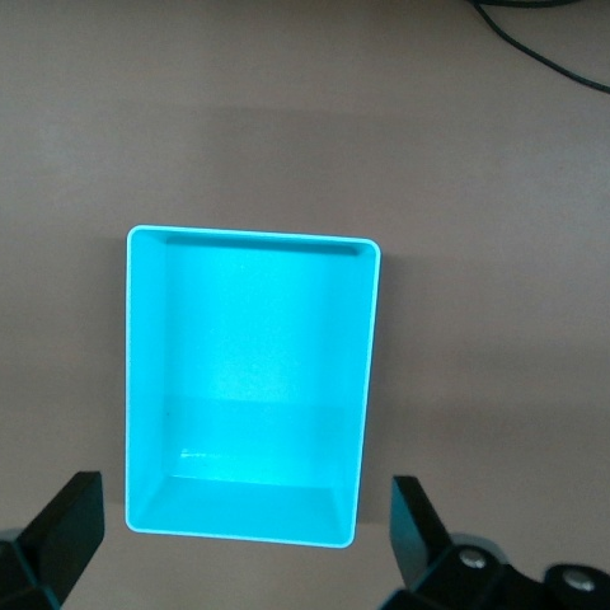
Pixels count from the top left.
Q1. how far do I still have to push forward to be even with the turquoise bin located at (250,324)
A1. 16.1 inches more.

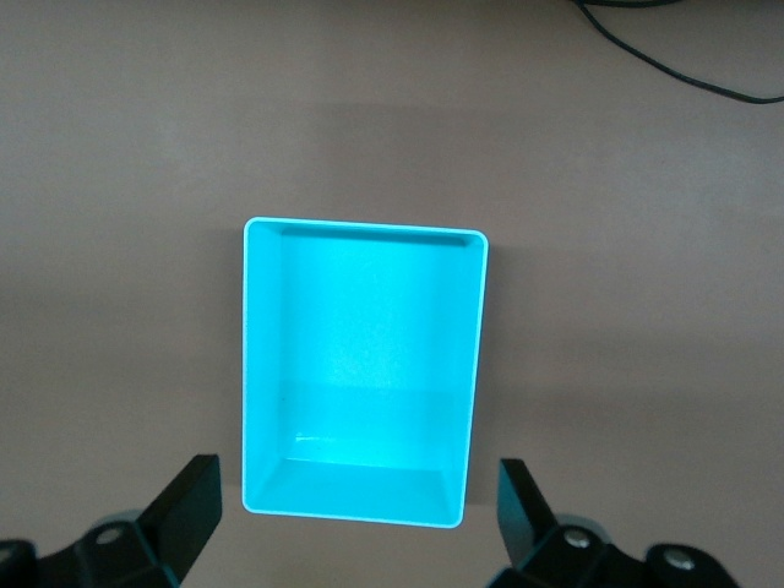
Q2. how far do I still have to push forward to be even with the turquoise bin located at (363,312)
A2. 16.1 inches more.

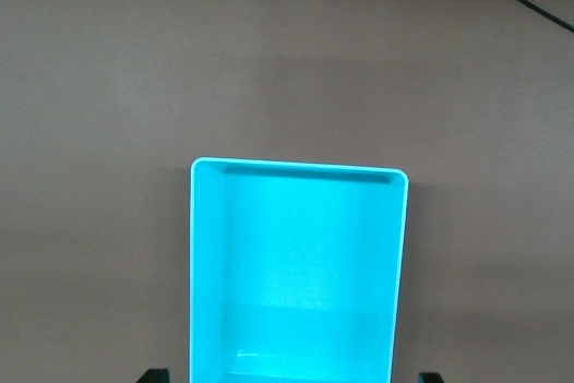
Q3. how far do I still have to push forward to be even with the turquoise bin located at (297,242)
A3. 16.1 inches more.

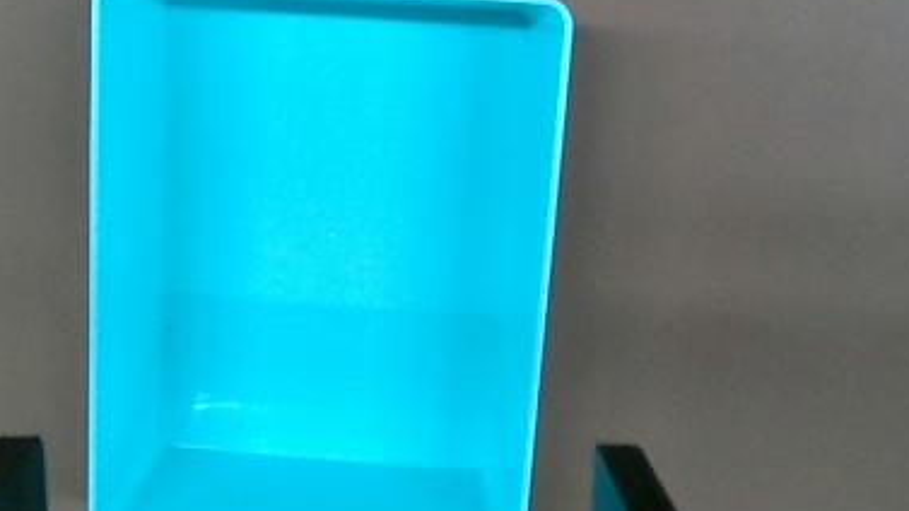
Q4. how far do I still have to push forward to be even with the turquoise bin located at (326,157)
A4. 16.1 inches more.

